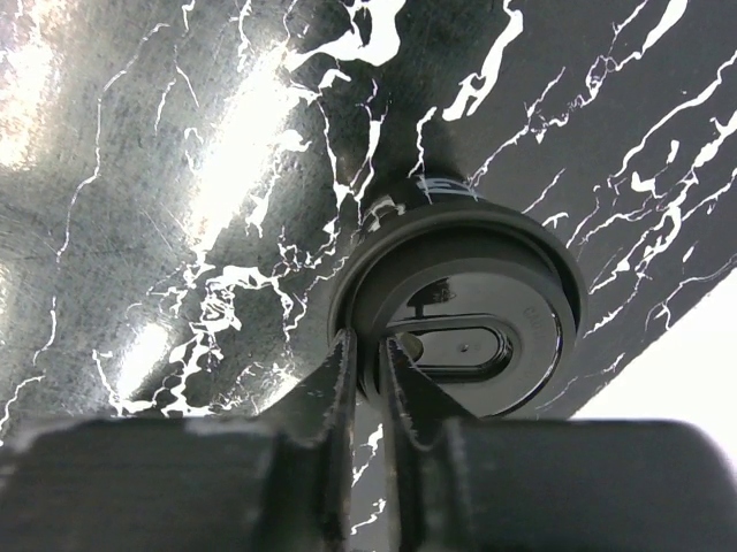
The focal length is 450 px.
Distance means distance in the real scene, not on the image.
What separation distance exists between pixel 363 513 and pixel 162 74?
342mm

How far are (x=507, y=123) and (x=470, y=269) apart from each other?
118 millimetres

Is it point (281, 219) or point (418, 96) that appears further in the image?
point (281, 219)

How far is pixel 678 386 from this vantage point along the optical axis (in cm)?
32.4

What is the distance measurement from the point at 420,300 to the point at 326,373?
4.4 centimetres

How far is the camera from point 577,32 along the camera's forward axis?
19.7cm

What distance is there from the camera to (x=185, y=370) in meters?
0.275

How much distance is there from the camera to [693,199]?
0.247 metres

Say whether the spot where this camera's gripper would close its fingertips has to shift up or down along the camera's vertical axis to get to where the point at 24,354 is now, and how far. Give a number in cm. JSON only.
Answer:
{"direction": "down", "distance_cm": 2.3}

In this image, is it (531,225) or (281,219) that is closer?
(531,225)

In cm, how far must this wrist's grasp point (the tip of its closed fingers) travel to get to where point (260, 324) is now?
12.9

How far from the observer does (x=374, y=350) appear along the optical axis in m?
0.140

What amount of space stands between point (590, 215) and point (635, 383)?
14.9 centimetres

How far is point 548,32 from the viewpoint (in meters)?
0.196

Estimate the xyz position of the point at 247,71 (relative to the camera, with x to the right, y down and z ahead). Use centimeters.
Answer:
(-5.4, -9.0, 19.3)

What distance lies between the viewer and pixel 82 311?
0.807 ft

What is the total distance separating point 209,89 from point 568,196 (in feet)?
0.605

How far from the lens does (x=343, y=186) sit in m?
0.224

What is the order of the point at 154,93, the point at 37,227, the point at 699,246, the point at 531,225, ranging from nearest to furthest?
the point at 531,225, the point at 154,93, the point at 37,227, the point at 699,246

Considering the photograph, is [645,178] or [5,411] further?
[5,411]

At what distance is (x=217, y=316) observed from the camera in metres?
0.256

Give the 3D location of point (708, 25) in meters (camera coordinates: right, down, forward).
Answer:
(0.151, -0.115, 0.201)

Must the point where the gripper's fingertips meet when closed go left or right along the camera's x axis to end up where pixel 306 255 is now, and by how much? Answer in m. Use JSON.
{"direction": "left", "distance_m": 0.034}

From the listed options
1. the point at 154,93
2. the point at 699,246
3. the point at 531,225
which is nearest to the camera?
the point at 531,225

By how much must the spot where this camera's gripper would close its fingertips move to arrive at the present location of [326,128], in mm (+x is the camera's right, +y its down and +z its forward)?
(-20, -90, 59)

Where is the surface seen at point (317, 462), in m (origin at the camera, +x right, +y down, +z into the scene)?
(-0.007, 0.024, 0.059)

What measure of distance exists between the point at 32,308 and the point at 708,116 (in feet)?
1.203
